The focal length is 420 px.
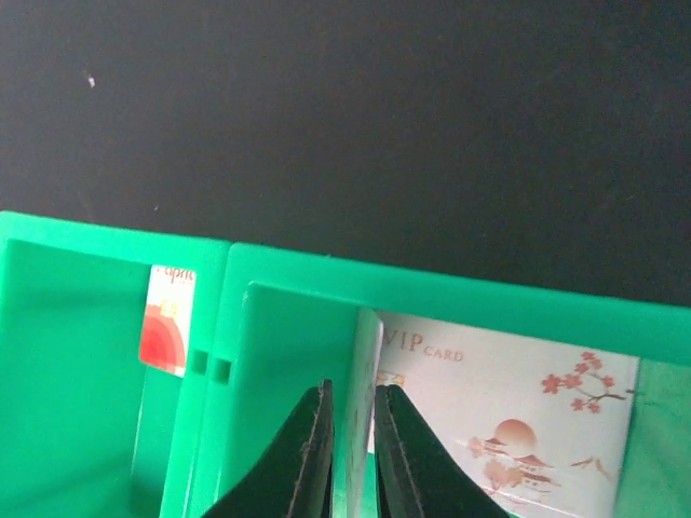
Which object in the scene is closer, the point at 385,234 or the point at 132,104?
the point at 385,234

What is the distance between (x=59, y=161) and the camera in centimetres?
28.6

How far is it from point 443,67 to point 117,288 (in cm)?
18.5

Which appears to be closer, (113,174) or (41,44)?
(113,174)

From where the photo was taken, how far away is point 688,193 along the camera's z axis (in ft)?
0.450

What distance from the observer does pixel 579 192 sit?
0.151m

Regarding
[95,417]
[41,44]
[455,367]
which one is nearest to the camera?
[455,367]

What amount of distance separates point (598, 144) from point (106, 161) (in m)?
0.267

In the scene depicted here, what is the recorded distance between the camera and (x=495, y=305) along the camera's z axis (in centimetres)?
8.7

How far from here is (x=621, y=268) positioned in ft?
0.471

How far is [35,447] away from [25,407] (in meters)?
0.020

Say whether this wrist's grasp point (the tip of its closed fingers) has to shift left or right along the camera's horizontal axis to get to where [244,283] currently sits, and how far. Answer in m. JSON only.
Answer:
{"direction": "left", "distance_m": 0.029}

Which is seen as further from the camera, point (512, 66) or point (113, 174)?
point (113, 174)

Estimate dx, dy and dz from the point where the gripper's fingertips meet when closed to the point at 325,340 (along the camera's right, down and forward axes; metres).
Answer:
(-0.008, -0.005, 0.056)

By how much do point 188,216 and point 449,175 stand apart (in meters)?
0.141

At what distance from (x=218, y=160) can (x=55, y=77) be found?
0.564 feet

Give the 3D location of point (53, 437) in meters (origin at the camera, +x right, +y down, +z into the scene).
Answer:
(-0.132, 0.081, 0.191)

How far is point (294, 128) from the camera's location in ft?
0.674

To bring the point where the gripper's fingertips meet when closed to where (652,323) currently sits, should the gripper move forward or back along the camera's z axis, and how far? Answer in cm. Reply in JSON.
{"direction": "back", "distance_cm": 2.0}

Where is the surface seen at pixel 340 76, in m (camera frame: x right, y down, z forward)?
(0.000, -0.086, 0.197)

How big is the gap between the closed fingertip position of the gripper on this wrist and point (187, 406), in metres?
0.052

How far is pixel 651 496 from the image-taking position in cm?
11.6

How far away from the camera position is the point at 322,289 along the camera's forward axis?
103 millimetres

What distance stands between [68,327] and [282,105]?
14.5cm

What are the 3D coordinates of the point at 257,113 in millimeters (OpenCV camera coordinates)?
(-43, -75, 216)

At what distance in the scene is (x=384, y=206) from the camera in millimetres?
182

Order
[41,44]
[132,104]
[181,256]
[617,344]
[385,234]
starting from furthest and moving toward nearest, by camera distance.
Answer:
[41,44] → [132,104] → [385,234] → [181,256] → [617,344]
